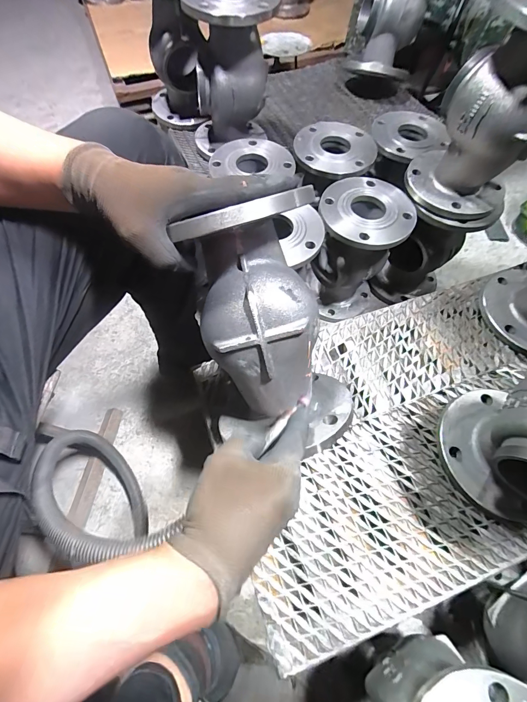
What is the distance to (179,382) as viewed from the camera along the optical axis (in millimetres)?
729

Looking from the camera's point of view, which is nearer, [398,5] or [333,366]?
[333,366]

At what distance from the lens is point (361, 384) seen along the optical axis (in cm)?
56.1

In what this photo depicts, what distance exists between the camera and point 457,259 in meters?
0.942

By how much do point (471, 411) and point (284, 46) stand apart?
42.61 inches

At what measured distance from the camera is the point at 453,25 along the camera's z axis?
100.7cm

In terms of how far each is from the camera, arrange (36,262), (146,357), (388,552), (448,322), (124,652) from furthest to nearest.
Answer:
(146,357)
(448,322)
(388,552)
(36,262)
(124,652)

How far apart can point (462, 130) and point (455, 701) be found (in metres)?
0.717

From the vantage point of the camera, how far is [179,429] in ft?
2.306

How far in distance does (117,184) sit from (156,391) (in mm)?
526

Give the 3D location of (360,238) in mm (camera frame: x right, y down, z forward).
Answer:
(174, -205, 597)

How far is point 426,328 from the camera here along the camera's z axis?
60.9cm

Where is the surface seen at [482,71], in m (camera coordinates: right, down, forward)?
(0.321, -0.412, 0.477)

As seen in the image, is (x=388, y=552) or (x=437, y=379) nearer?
(x=388, y=552)

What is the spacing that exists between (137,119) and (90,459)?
1.977 ft

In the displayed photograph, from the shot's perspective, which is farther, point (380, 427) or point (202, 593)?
point (380, 427)

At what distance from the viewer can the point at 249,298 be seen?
0.321m

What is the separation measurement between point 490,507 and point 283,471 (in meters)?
0.362

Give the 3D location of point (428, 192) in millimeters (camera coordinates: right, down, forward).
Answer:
(306, -297, 617)

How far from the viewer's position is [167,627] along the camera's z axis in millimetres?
219

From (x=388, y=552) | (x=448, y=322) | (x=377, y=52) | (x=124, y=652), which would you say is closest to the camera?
(x=124, y=652)

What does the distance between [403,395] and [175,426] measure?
1.459ft

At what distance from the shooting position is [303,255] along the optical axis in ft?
1.875
